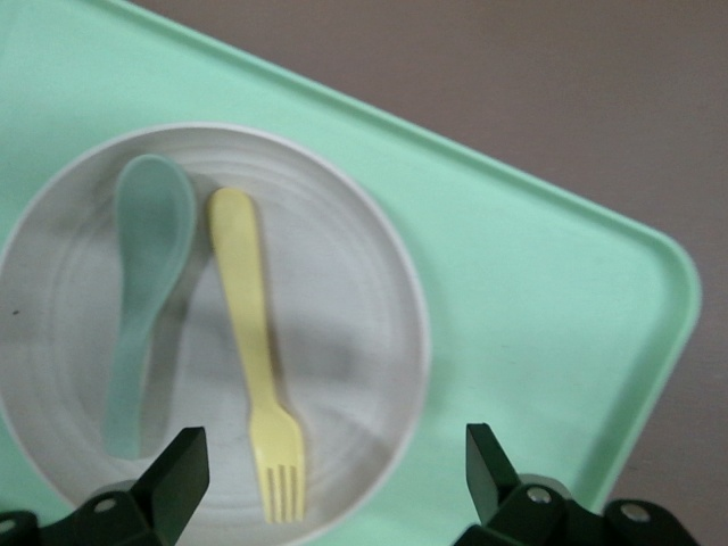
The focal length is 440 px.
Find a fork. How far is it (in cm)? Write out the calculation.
Pixel: (256, 341)
Opposite edges: (229, 188), (292, 521)
Span in pixels = √((292 - 229)² + (521 - 188)²) = 339 px
Physical span ≈ 16.7 cm
Distance = focal length × physical span / span in pixels = 440 × 16.7 / 339 = 21.7 cm
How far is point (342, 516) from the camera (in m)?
0.213
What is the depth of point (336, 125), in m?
0.209
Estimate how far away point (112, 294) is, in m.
0.215
